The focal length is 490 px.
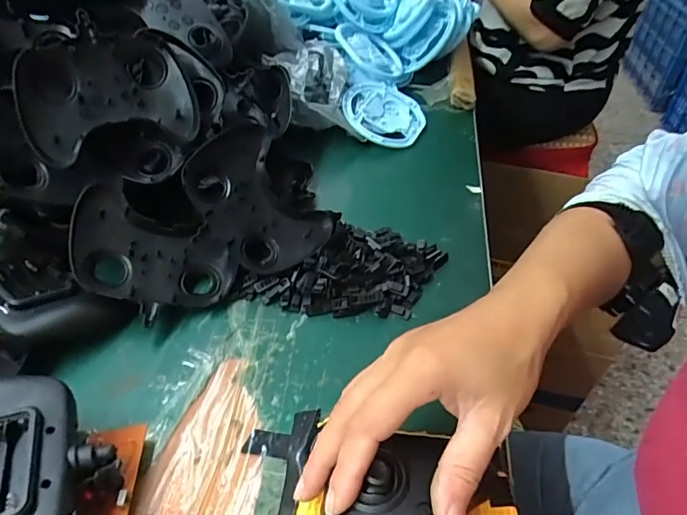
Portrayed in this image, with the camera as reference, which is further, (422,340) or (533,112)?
(533,112)

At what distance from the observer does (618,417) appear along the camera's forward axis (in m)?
1.146

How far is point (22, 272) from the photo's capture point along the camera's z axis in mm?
374

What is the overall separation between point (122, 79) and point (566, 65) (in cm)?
87.9

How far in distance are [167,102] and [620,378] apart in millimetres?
1246

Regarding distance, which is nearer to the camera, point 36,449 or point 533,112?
point 36,449

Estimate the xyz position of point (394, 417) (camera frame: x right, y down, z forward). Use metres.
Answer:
(0.024, 0.074, 0.224)

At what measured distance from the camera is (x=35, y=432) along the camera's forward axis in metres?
0.257

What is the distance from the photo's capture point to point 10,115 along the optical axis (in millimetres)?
365

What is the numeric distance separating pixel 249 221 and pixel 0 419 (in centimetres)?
21.9

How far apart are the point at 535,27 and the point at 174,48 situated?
0.683 m

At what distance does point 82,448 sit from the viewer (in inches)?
10.15

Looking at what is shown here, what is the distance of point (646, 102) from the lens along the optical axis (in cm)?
229.8

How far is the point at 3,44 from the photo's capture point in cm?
41.4

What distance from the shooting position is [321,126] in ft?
1.870

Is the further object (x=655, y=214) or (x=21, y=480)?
(x=655, y=214)

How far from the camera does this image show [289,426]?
31.5cm

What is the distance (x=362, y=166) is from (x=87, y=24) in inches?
11.59

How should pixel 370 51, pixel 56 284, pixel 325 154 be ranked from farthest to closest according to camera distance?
pixel 370 51 → pixel 325 154 → pixel 56 284

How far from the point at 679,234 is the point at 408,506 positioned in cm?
25.2

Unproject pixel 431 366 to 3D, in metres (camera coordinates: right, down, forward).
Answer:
(0.041, 0.052, 0.229)

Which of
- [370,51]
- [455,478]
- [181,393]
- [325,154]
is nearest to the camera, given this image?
[455,478]

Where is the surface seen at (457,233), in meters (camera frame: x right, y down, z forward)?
(0.109, -0.023, 0.464)
